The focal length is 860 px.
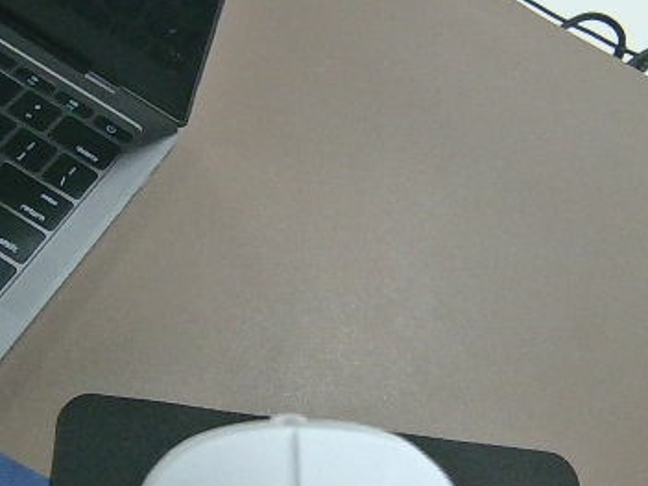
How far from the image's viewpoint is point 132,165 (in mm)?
345

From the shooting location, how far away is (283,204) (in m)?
0.375

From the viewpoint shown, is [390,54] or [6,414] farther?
[390,54]

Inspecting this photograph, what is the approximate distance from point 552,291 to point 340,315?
11.5 cm

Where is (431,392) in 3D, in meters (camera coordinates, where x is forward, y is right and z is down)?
(0.350, 0.043, 0.061)

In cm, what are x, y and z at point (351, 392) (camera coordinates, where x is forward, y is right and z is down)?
(33.4, 1.1, 5.8)

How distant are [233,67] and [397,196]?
9.9cm

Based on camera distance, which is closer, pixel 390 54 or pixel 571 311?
pixel 571 311

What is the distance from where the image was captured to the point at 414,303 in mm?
373

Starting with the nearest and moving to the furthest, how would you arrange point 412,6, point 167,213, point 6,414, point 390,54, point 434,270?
point 6,414
point 167,213
point 434,270
point 390,54
point 412,6

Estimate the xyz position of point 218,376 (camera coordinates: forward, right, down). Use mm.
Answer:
(314, -39, 49)

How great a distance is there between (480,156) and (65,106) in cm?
21.0

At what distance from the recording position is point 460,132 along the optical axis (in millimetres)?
450

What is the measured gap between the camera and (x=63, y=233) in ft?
1.030

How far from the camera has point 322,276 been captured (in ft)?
1.184

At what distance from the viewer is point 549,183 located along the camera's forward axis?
0.455 meters

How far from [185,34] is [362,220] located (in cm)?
11.9

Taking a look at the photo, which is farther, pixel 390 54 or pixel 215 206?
pixel 390 54

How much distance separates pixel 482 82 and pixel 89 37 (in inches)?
8.88

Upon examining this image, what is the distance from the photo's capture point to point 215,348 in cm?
32.0

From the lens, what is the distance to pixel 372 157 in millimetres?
414

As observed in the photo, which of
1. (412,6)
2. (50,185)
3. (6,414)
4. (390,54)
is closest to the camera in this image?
(6,414)

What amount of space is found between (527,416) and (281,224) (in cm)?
13.0
